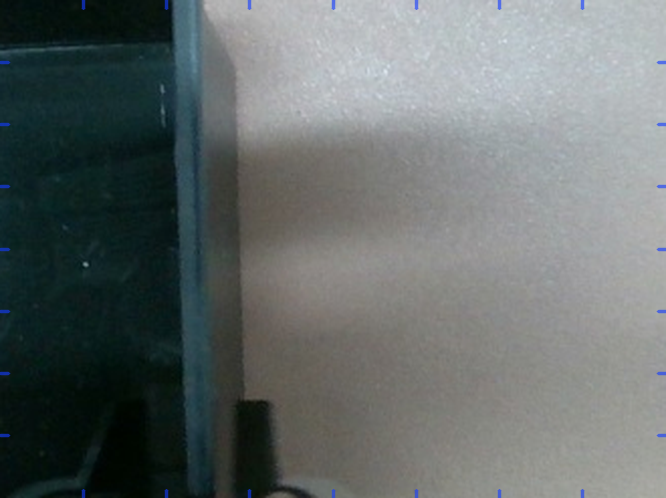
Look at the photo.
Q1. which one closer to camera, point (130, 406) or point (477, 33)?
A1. point (130, 406)

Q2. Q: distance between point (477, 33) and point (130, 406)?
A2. 12.6 cm

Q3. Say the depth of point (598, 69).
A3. 20.4 cm

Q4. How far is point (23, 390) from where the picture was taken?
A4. 20.2 cm

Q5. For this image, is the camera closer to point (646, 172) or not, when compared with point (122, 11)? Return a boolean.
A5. false

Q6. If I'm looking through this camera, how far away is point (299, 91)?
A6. 20.6 cm

